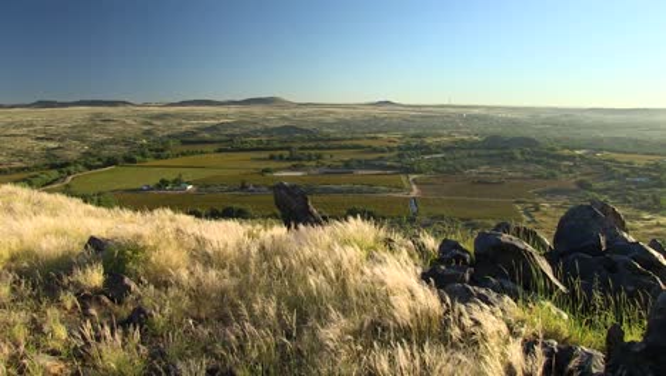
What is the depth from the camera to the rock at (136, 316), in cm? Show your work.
Edges: (124, 326), (145, 307)
Real size parallel to the image plane ≈ 30.7 cm
Apparent size = √((145 - 124)² + (326 - 307)²) = 28 px
Focal length ≈ 540 px
Distance = focal length · real size / apparent size = 540 · 30.7 / 28 = 592.1 cm
